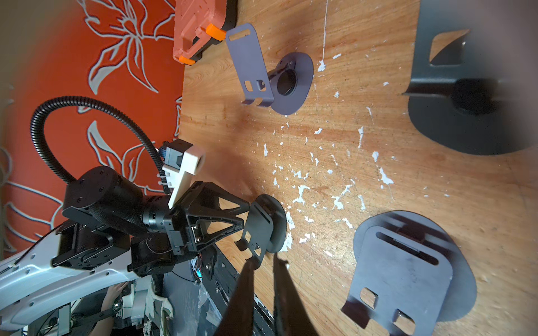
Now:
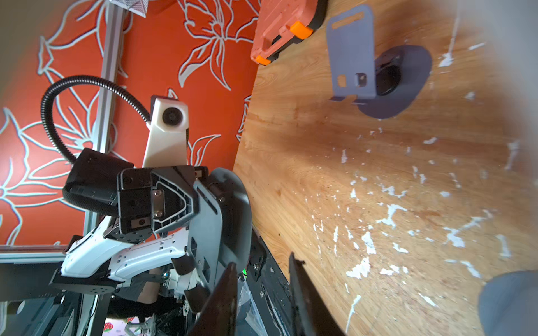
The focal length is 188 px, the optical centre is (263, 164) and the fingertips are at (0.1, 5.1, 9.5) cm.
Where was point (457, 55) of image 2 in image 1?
[327, 62]
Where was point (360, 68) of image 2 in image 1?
[258, 76]
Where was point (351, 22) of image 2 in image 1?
[243, 36]
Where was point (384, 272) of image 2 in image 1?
[301, 241]
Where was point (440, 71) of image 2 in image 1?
[319, 75]
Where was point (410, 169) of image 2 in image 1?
[308, 155]
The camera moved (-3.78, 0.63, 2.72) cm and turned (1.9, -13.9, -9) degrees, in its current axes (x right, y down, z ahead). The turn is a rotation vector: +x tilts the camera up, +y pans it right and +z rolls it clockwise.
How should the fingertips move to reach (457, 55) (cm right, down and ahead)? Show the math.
Same point in image 1: (327, 62)
Lens distortion: small
Corrected for the turn = (327, 62) rotated by (-1.9, 13.9, 9) degrees = (399, 73)
Shift in x = 399 - 457 = -58 px
Pixels from centre = 399 - 263 = 136 px
Depth = (focal length * move right - pixels from centre * move ahead) / shift = (188 * (-3.78) - 136 * 2.72) / (-58) = (-710.64 - 369.92) / (-58) = -1080.56 / (-58) = 18.6 cm
Right of the camera ≈ 19.3 cm
Down from the camera ≈ -10.0 cm
Offset = (right, down, depth) - fingertips = (19.3, -10.0, 18.6) - (0.1, 5.1, 9.5) = (19.2, -15.1, 9.1) cm
Between the fingers? no
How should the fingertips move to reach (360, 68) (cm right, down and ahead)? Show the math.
Same point in image 1: (258, 76)
Lens distortion: small
Corrected for the turn = (258, 76) rotated by (-1.9, 13.9, 9) degrees = (318, 85)
Shift in x = 318 - 360 = -42 px
Pixels from centre = 318 - 263 = 55 px
Depth = (focal length * move right - pixels from centre * move ahead) / shift = (188 * (-3.78) - 55 * 2.72) / (-42) = (-710.64 - 149.6) / (-42) = -860.24 / (-42) = 20.5 cm
Right of the camera ≈ 10.6 cm
Down from the camera ≈ -9.7 cm
Offset = (right, down, depth) - fingertips = (10.6, -9.7, 20.5) - (0.1, 5.1, 9.5) = (10.5, -14.8, 11.0) cm
Between the fingers? no
